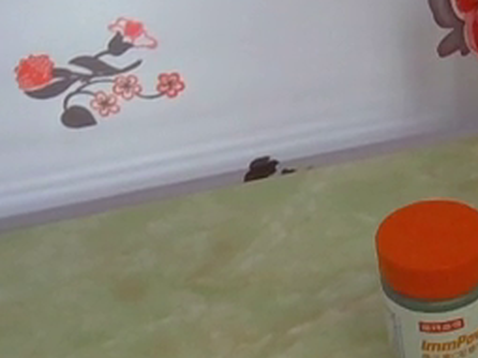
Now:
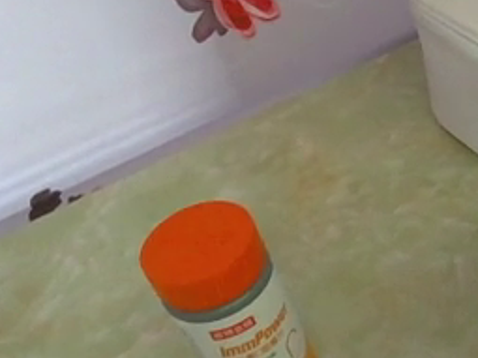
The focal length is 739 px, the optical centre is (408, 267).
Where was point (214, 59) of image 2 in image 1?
[448, 76]
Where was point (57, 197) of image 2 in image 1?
[273, 166]
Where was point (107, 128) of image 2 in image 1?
[336, 115]
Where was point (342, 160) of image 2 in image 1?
out of view
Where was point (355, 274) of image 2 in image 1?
out of view
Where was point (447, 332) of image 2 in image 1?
out of view
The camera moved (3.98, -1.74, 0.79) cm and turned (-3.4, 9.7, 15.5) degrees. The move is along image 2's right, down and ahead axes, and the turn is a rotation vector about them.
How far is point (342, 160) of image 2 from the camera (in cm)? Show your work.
Same point in image 1: out of view, so can't triangulate
Estimated depth: about 52.9 cm
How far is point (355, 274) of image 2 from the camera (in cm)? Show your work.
Same point in image 1: out of view, so can't triangulate
Estimated depth: about 44.2 cm
